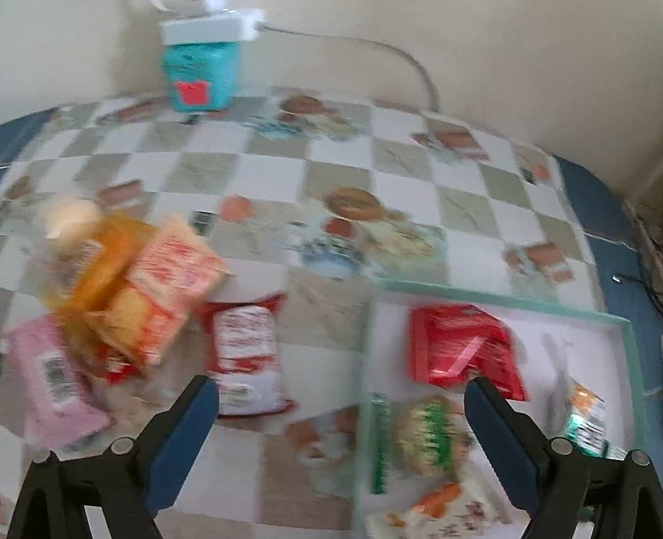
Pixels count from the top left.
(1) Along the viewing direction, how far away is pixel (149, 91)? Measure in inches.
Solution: Approx. 15 in
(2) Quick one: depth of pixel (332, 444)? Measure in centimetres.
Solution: Approx. 18 cm
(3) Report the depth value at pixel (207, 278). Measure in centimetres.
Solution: Approx. 21 cm
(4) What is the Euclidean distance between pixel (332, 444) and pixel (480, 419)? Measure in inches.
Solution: Approx. 5 in
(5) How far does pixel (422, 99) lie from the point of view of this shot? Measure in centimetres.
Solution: Approx. 39 cm
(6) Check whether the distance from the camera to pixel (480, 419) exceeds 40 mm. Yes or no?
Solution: Yes
